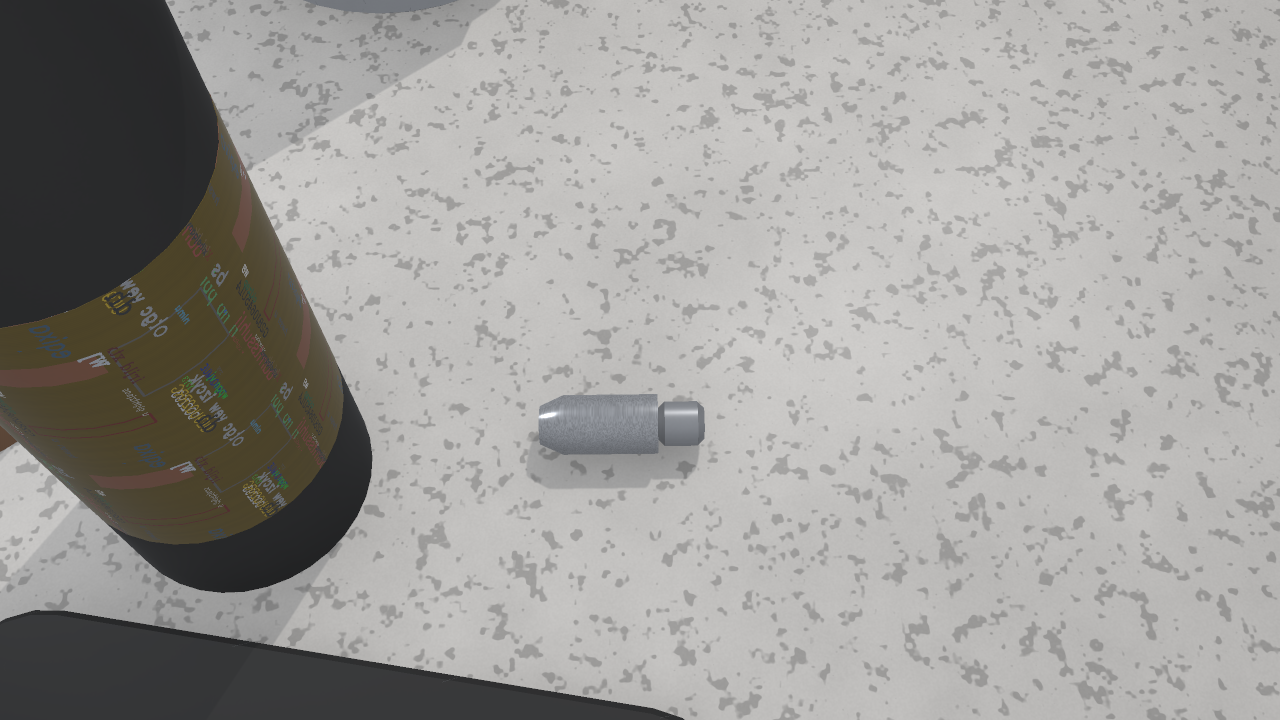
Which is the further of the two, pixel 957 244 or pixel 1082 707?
pixel 957 244

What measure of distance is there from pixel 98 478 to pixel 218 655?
7.6 cm

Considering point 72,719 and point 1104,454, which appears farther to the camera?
point 1104,454

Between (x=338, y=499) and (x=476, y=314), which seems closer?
(x=338, y=499)

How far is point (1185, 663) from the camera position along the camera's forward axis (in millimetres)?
337

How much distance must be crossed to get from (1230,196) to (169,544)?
14.09 inches

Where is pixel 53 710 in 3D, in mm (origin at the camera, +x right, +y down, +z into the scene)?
(-158, 94, 324)

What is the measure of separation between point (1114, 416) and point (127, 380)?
0.28 m

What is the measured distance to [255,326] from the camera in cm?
26.7

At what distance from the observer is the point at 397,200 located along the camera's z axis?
16.48 inches

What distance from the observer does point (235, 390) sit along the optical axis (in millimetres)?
271

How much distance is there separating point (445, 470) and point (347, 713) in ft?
0.26

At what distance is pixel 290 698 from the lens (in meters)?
0.33

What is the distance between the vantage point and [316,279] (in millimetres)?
403

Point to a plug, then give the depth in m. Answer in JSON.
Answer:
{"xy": [618, 424], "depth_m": 0.356}

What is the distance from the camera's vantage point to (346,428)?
1.109ft

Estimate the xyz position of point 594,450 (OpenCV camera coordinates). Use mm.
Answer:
(-14, 27, 360)

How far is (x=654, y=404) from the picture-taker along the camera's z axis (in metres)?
0.36
